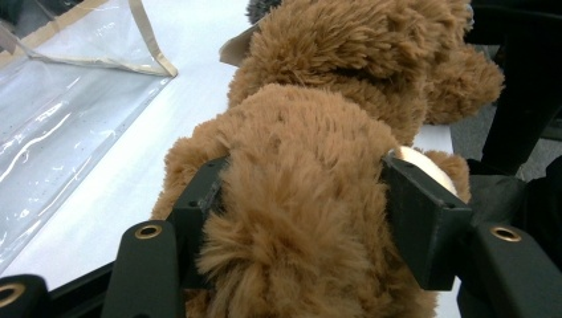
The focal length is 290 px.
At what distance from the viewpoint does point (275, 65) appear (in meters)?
0.16

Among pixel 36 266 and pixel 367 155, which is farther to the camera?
pixel 36 266

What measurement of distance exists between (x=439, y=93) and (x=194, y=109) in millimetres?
222

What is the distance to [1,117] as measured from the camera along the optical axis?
288mm

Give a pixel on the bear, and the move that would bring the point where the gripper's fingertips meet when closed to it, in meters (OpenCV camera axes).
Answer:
(312, 172), offset (0.000, -0.003, -0.028)

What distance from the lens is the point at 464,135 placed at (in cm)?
111.7

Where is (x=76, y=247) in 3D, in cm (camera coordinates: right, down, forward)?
(-14.3, 6.2, 20.0)

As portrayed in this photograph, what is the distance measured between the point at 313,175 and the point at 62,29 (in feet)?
1.56

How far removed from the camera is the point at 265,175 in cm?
8.4

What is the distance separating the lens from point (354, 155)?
0.311ft

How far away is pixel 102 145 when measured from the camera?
0.26 m

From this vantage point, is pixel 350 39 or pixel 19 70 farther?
pixel 19 70

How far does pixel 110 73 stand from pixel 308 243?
34.8 cm

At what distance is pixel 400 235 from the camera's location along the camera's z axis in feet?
0.28

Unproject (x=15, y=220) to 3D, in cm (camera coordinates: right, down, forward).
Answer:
(-19.9, 4.6, 21.4)

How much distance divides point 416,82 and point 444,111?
4.15 inches

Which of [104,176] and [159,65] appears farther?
[159,65]

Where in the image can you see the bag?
(60, 100)

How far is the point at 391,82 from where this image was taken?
161 mm
